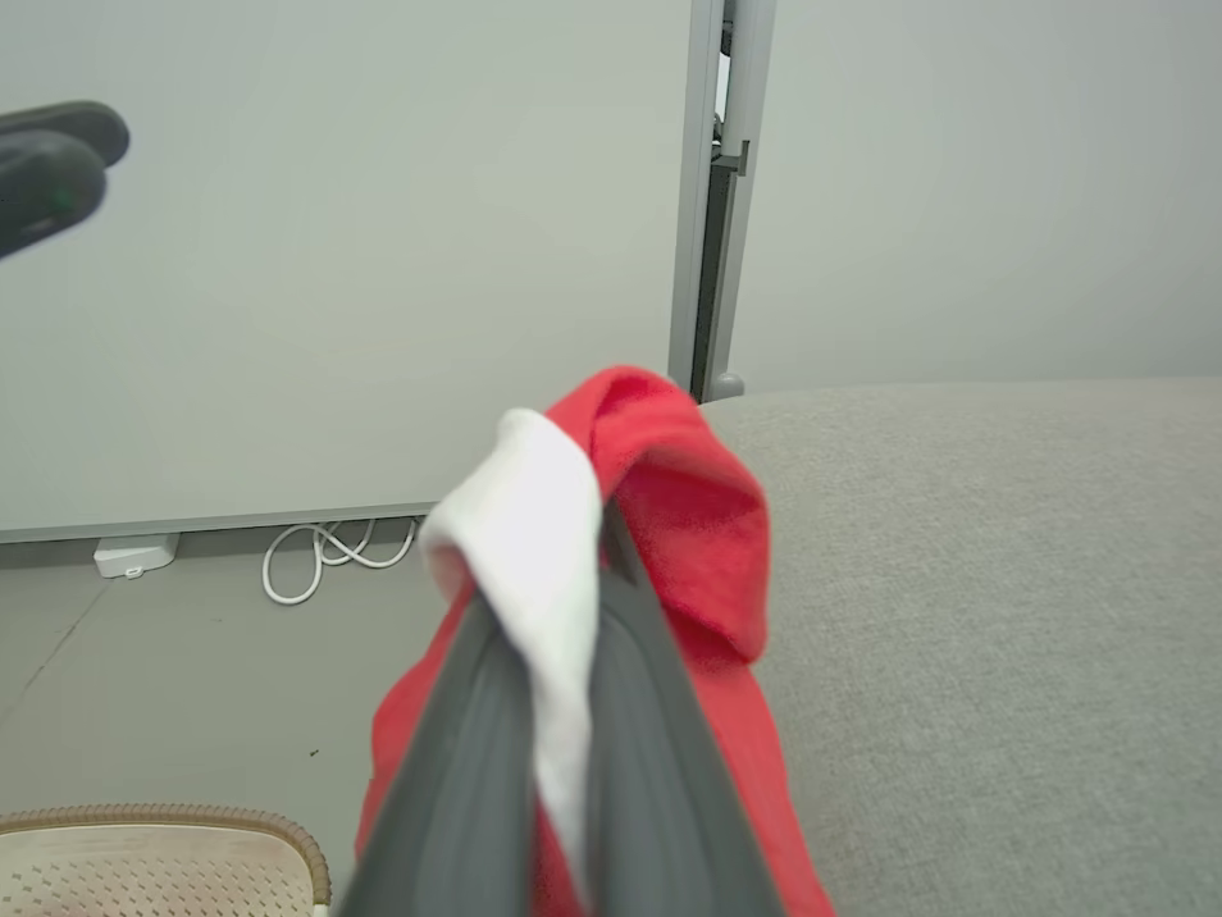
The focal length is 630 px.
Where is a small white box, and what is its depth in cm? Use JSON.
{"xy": [132, 555], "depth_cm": 83.2}
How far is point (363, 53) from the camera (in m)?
0.559
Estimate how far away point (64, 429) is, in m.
0.730
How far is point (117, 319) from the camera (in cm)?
66.8
